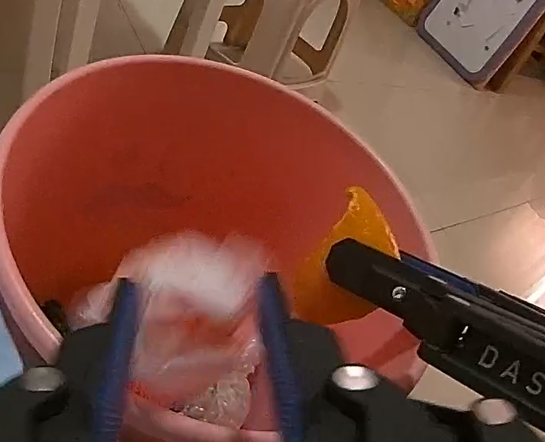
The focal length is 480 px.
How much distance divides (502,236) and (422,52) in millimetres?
1111

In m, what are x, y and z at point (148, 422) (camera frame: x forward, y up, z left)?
(0.134, -0.063, 0.036)

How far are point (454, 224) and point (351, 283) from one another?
4.022 ft

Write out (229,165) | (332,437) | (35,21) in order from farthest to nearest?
1. (35,21)
2. (229,165)
3. (332,437)

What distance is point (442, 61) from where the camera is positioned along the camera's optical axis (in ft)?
7.114

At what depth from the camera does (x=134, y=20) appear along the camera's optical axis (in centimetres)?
126.2

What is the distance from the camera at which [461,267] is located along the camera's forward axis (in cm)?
119.4

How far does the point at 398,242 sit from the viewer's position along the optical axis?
0.267m

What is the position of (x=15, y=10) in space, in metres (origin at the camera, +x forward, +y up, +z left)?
(1.072, 0.575, 0.698)

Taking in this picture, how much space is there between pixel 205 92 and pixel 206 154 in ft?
0.159

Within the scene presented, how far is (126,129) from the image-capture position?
27.4 cm

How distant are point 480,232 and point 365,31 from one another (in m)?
1.085

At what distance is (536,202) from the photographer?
65.30 inches

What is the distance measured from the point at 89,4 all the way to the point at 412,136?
3.741 ft

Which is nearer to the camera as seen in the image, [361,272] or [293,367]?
[293,367]

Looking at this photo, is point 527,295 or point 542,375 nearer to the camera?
point 542,375

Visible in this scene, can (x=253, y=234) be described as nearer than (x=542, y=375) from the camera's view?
No

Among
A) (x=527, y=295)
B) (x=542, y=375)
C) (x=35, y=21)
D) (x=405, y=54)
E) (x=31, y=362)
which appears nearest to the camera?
(x=542, y=375)

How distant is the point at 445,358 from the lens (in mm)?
118

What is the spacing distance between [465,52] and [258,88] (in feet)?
7.101

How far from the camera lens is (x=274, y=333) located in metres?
0.104

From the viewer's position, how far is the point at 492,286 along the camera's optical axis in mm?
1201

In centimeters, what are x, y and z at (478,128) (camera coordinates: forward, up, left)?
(182.5, 35.9, -86.9)
